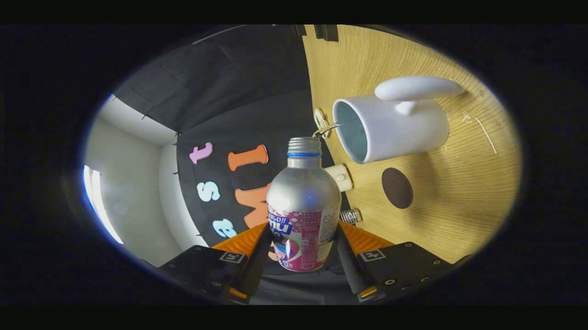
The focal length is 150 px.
Tell me: pixel 297,145 or pixel 219,214, which is nearer the camera? Answer in a sentence.

The closer one is pixel 297,145.

Tell me: pixel 246,117 or pixel 304,217, which is nearer the camera? Answer in a sentence.

The closer one is pixel 304,217.

Tell me: pixel 275,161 or pixel 308,250, which is nearer the camera? Answer in a sentence.

The closer one is pixel 308,250.

What distance separates the bottle at 303,206 from the camera (m)? Tell me briefly.

Somewhere near 0.100 m.

Straight-line distance, pixel 297,145 to the bottle at 303,206 (m)? Tell me briefly.

Best guess: 0.051 m.

Report the point-to-point distance between pixel 246,117 and pixel 219,214. Answer in m. Tell me briefly.

About 0.669 m apart.

How far away does pixel 311,170 sit from the point where this was shot (m)? Tell me briefly.

Depth: 0.111 m.

